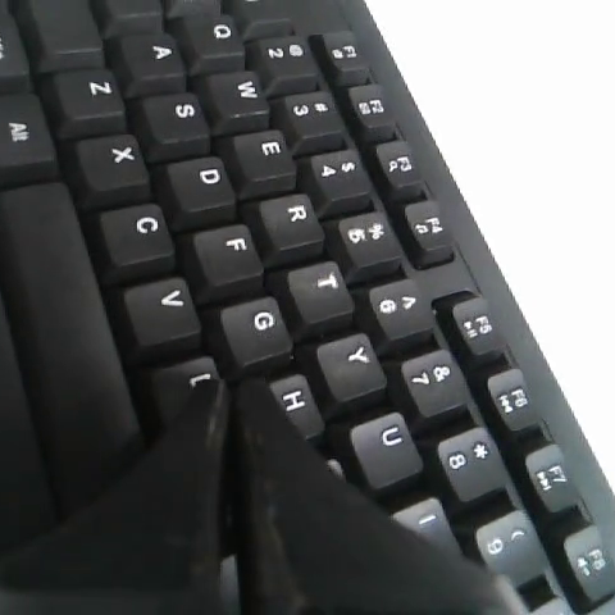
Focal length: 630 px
Tell me how far into the scene the keyboard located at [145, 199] sits, measured from the camera.
[A] 10.3 inches
[B] 3.3 inches
[C] 5.8 inches
[C]

Lateral offset, tool tip to the keyboard?
0.8 inches left

